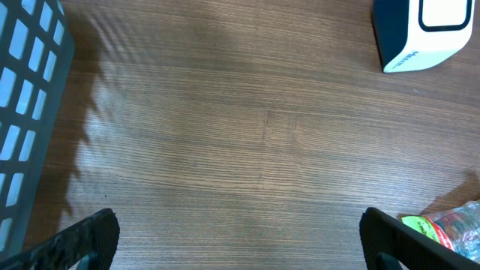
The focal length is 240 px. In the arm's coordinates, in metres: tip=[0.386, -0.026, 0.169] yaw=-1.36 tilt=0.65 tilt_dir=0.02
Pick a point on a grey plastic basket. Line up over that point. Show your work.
Grey plastic basket: at (37, 47)
Where the gripper would land: (216, 195)
Error right in the image ~ -0.153 m
Error up in the image ~ 0.121 m
Image right, in the arm's axes = (cos(yaw), sin(yaw)) = (cos(-1.36), sin(-1.36)) = (0.209, -0.978)
Image up, in the arm's axes = (-sin(yaw), cos(yaw)) = (0.978, 0.209)
Move = error right * image right + error up * image up = -0.153 * (0.209, -0.978) + 0.121 * (0.978, 0.209) = (0.086, 0.175) m
Target = tip + move = (0.386, -0.026) + (0.086, 0.175) = (0.472, 0.149) m
Length of the move = sqrt(0.086**2 + 0.175**2) = 0.195 m
Lined up before the move (within 0.02 m)? 0.195 >= 0.02, so no
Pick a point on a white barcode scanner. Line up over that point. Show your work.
White barcode scanner: at (422, 27)
Where the gripper would land: (216, 195)
Error right in the image ~ 0.224 m
Error up in the image ~ 0.189 m
Image right, in the arm's axes = (cos(yaw), sin(yaw)) = (cos(-1.36), sin(-1.36)) = (0.209, -0.978)
Image up, in the arm's axes = (-sin(yaw), cos(yaw)) = (0.978, 0.209)
Move = error right * image right + error up * image up = 0.224 * (0.209, -0.978) + 0.189 * (0.978, 0.209) = (0.232, -0.180) m
Target = tip + move = (0.386, -0.026) + (0.232, -0.180) = (0.618, -0.206) m
Length of the move = sqrt(0.232**2 + (-0.180)**2) = 0.294 m
Lined up before the move (within 0.02 m)? 0.294 >= 0.02, so no
